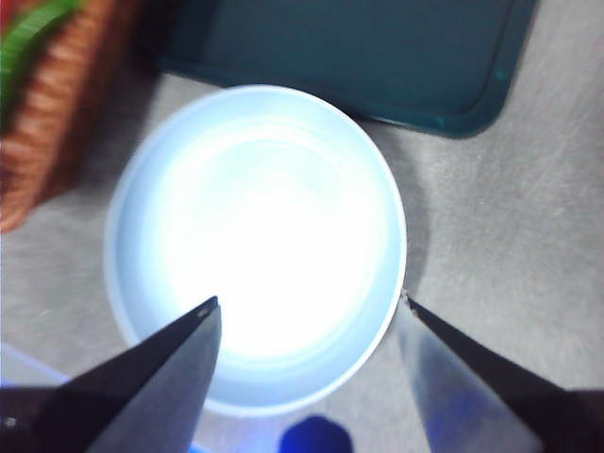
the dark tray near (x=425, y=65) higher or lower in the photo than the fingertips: Higher.
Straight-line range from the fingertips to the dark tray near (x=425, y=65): 0.193 meters.
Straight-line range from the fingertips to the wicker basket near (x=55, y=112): 0.228 meters.
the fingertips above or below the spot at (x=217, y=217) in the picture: Below.
